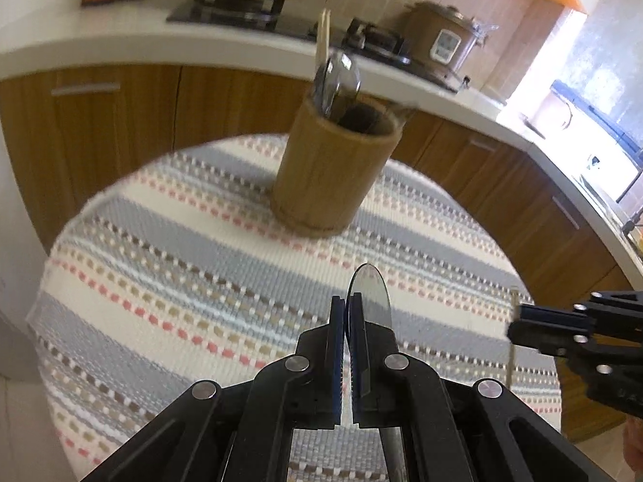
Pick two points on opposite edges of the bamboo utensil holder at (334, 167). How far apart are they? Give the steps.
Physical span ≈ 8.7 cm
Opposite edges: (287, 143), (371, 185)
Span in pixels = √((371 - 287)² + (185 - 143)²) = 94 px
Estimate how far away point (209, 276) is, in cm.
23.3
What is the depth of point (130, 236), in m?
0.22
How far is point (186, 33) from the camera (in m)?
0.33
